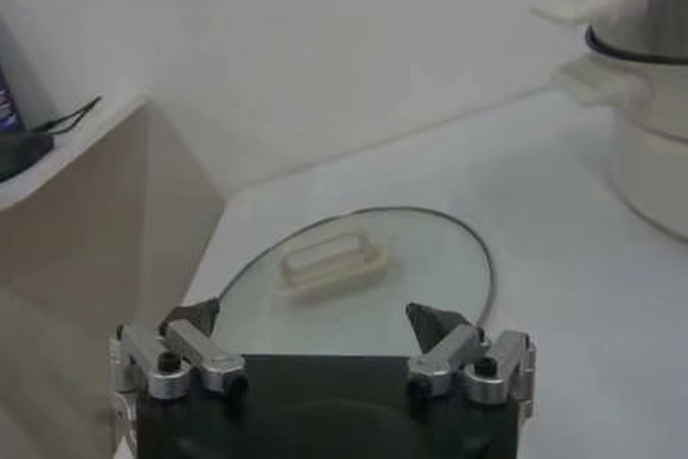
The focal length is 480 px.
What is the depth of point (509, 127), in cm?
62.4
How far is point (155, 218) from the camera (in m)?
0.83
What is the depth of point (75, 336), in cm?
96.6
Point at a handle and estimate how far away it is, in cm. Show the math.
Pixel: (596, 0)
Endpoints: (548, 2), (646, 2)
Span in the image = 646 − 548 = 98 px
Physical span ≈ 6.1 cm
Distance = focal length × physical span ÷ span in the image = 480 × 6.1 ÷ 98 = 29.9 cm
